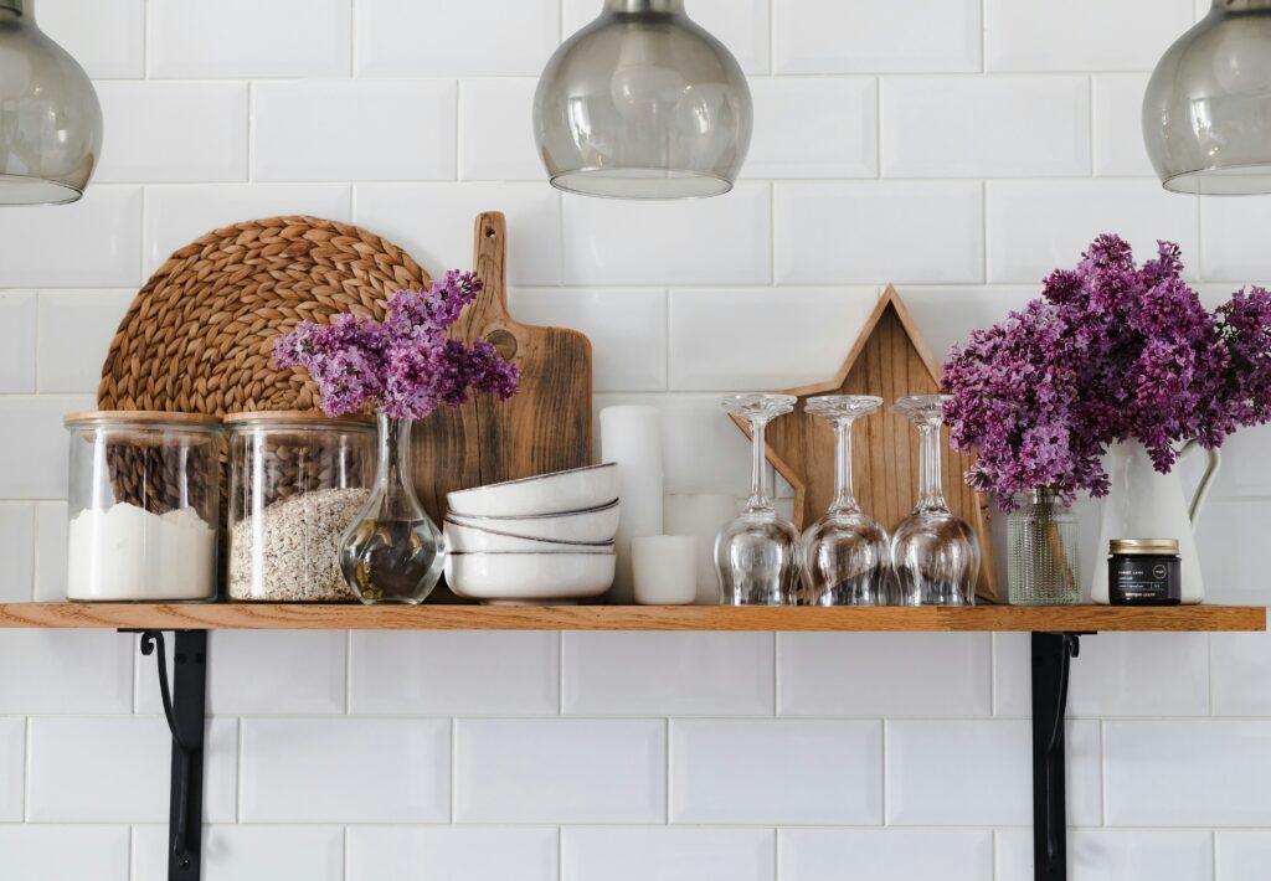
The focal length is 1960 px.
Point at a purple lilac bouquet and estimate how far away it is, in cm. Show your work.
Position in the image: (399, 355)
Opposite edges: (276, 362), (513, 365)
Apparent size = sqrt((513 - 276)**2 + (365 - 362)**2) = 237 px
Real size ~ 20.1 cm
Distance = focal length * real size / apparent size = 1960 * 20.1 / 237 = 166.2 cm
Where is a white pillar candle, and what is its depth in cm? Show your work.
Position in the image: (636, 482)
Opposite edges: (628, 604), (636, 406)
Apparent size = sqrt((636 - 628)**2 + (604 - 406)**2) = 198 px
Real size ~ 17.9 cm
Distance = focal length * real size / apparent size = 1960 * 17.9 / 198 = 177.2 cm
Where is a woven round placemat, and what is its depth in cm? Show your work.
Position in the image: (240, 323)
Opposite edges: (112, 463), (366, 231)
Apparent size = sqrt((366 - 112)**2 + (463 - 231)**2) = 344 px
Real size ~ 32.1 cm
Distance = focal length * real size / apparent size = 1960 * 32.1 / 344 = 182.9 cm
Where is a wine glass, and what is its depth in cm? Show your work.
Position in the image: (932, 524)
Opposite edges: (921, 395), (940, 603)
Apparent size = sqrt((940 - 921)**2 + (603 - 395)**2) = 209 px
Real size ~ 18.1 cm
Distance = focal length * real size / apparent size = 1960 * 18.1 / 209 = 169.7 cm
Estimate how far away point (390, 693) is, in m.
1.83
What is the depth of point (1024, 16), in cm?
186.5
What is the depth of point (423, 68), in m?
1.87
